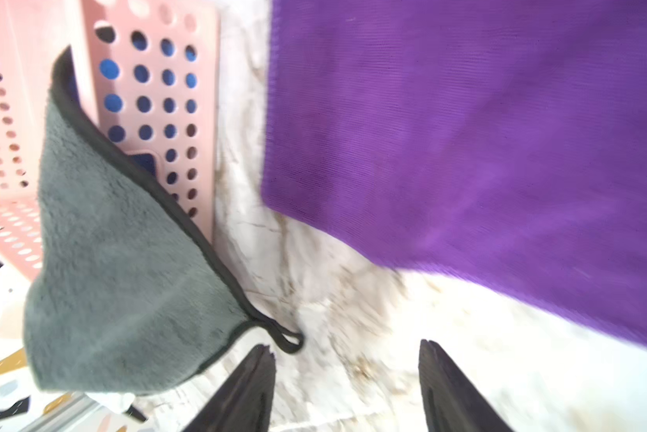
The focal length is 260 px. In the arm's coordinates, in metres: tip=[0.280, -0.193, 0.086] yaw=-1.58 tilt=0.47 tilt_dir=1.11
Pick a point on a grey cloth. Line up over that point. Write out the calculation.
Grey cloth: pixel (120, 267)
Where the gripper would land: (398, 262)
Error right in the image ~ -0.135 m
Error up in the image ~ 0.007 m
Image right, in the arm's axes = (cos(yaw), sin(yaw)) = (cos(-1.58), sin(-1.58)) = (-0.009, -1.000)
Image up, in the arm's axes = (-sin(yaw), cos(yaw)) = (1.000, -0.009)
Move = error right * image right + error up * image up = -0.135 * (-0.009, -1.000) + 0.007 * (1.000, -0.009) = (0.008, 0.135) m
Target = tip + move = (0.280, -0.193) + (0.008, 0.135) = (0.288, -0.058) m
Distance to move = sqrt(0.008**2 + 0.135**2) = 0.135 m
Lined up already (within 0.02 m)? 0.135 >= 0.02, so no
